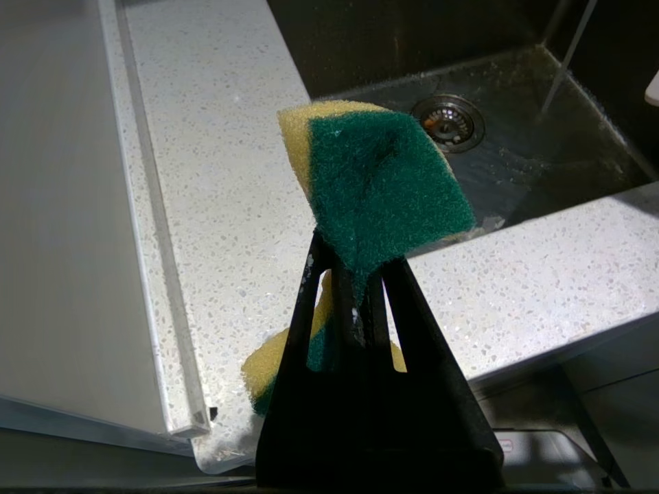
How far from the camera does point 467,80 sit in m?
0.764

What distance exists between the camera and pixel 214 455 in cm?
29.9

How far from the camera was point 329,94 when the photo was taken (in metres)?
0.728

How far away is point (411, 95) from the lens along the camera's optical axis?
746mm

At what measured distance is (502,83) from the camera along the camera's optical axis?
76.3 cm

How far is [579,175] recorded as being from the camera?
67.5 cm

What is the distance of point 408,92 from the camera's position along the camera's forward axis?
0.748 metres

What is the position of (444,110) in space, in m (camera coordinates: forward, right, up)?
(0.734, 0.186, 0.222)

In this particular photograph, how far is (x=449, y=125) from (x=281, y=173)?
410 mm

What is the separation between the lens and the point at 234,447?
30.2cm

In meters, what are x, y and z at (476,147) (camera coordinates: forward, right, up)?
(0.698, 0.226, 0.153)

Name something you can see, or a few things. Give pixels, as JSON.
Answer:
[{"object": "yellow-and-green sponge", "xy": [380, 184]}]
